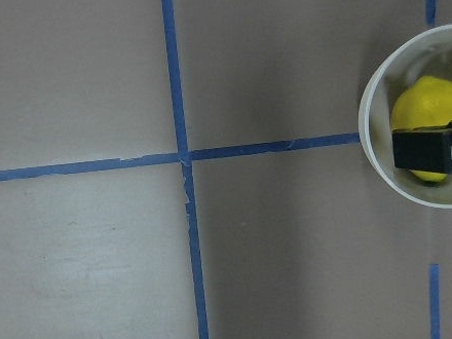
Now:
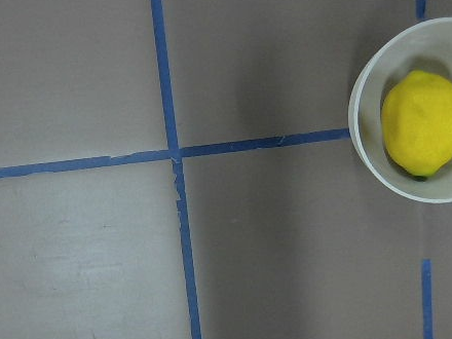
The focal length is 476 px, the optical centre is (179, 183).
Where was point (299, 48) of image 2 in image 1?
[309, 53]
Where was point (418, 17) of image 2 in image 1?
[428, 24]
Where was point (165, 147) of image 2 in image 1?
[175, 150]
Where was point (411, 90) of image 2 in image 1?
[421, 96]
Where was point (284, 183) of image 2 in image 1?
[292, 187]
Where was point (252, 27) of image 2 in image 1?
[262, 31]
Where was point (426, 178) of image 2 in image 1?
[435, 183]
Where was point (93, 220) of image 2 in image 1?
[103, 222]
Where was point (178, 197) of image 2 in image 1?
[187, 200]
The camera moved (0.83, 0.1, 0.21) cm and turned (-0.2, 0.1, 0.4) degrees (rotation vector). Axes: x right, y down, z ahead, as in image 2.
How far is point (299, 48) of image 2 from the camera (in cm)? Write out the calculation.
Same point in image 1: (309, 53)
Lens distortion: small
Corrected for the turn = (309, 53) rotated by (0.2, -0.1, -0.4) degrees = (307, 50)
Parallax in x = 307 - 299 = 8 px, too small to triangulate
Depth by eye ≈ 44.9 cm
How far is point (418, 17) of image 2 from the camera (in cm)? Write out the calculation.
Same point in image 1: (428, 24)
Lens distortion: small
Corrected for the turn = (428, 24) rotated by (0.2, -0.1, -0.4) degrees = (426, 21)
Parallax in x = 426 - 418 = 8 px, too small to triangulate
Depth by eye ≈ 44.7 cm
